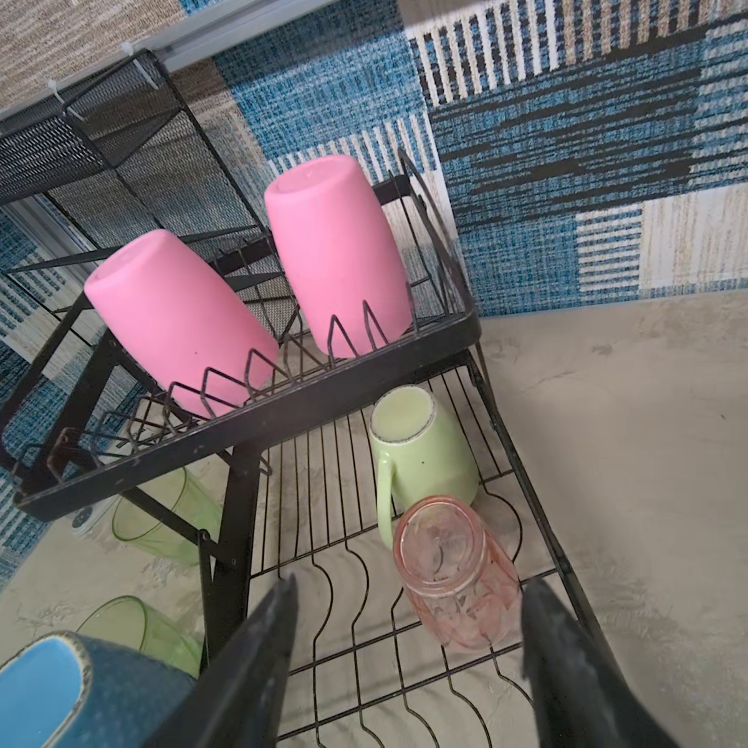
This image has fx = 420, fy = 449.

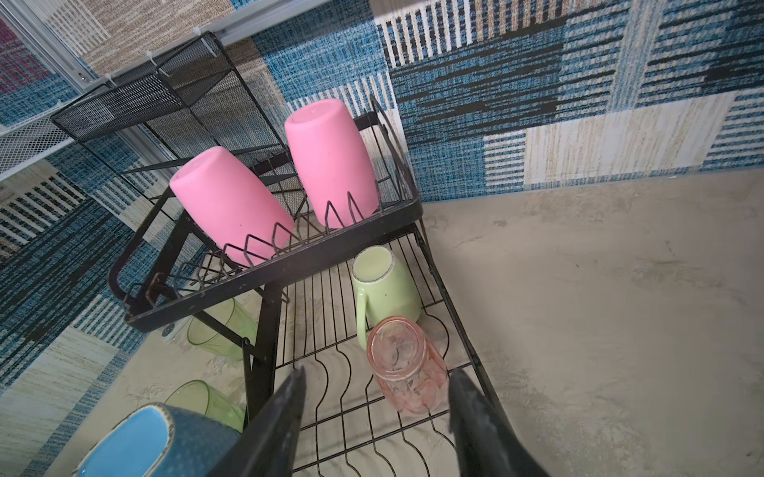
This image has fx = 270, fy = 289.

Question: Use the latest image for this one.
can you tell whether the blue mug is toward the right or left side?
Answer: Left.

